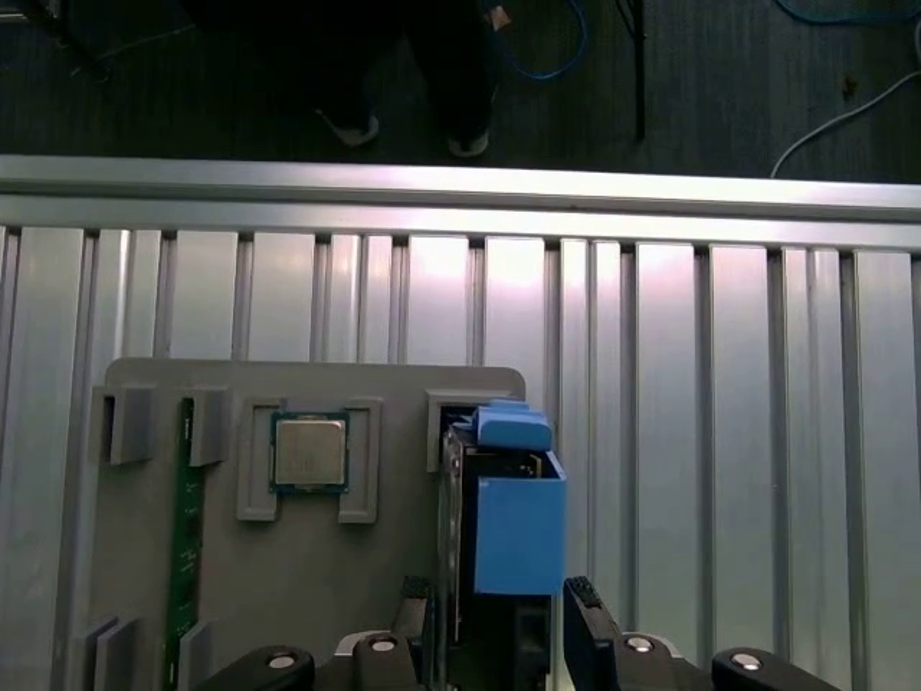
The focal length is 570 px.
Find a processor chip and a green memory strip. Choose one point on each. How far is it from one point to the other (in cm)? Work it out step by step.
Processor chip: pixel (308, 439), depth ≈ 26.5 cm
Green memory strip: pixel (190, 478), depth ≈ 25.8 cm
Gap in the image plane ≈ 5.5 cm
Depth gap = 26.5 − 25.8 = 0.7 cm
Distance = √(gap in the image plane² + depth gap²) = √(5.5² + 0.7²) = 5.5 cm
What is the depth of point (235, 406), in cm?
27.4
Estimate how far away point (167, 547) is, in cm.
27.0
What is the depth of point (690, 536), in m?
0.29
